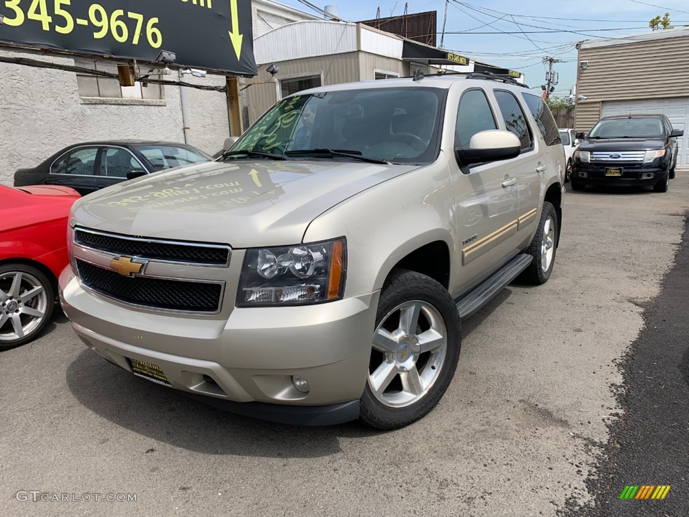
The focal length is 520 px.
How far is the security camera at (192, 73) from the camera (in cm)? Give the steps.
Edges: (181, 70), (206, 75)
Actual size ≈ 38.0 cm
Size in the image = √((206 - 181)² + (75 - 70)²) = 25 px
Distance from the camera = focal length · actual size / size in the image = 520 · 38.0 / 25 = 790.4 cm
